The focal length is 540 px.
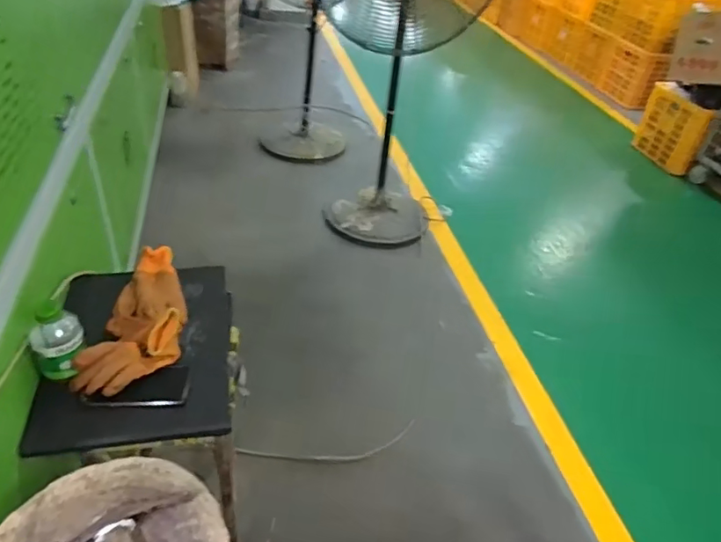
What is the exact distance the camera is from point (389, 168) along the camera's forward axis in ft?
8.129

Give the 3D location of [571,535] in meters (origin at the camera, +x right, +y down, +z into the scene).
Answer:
(0.472, 0.592, 1.200)

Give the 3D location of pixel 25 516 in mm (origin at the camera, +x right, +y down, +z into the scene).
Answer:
(-368, 270, 589)

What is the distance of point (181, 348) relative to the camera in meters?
0.942

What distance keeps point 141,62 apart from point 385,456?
1.836 metres

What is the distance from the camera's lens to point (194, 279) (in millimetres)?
1075

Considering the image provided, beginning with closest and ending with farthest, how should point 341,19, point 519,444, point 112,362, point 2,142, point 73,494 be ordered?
1. point 73,494
2. point 2,142
3. point 112,362
4. point 519,444
5. point 341,19

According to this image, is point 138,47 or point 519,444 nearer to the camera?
point 519,444

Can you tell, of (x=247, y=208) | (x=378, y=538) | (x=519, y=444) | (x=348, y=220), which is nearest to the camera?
(x=378, y=538)

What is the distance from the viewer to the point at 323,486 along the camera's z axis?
1327 mm

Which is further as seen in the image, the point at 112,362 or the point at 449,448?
the point at 449,448

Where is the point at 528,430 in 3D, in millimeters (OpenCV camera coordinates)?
(461, 440, 1476)

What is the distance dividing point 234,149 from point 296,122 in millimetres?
351

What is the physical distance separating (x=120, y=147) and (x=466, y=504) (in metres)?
1.465

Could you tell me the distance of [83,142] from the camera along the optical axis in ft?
3.999

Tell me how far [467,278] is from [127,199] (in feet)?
4.119

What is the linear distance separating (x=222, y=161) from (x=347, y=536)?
2051 millimetres

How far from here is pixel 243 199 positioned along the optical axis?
2.899 metres

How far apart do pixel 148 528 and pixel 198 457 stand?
0.730m

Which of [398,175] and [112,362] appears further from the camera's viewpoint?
[398,175]

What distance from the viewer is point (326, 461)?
135.4 centimetres

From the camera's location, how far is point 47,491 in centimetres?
61.0

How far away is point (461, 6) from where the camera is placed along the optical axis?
1759 millimetres
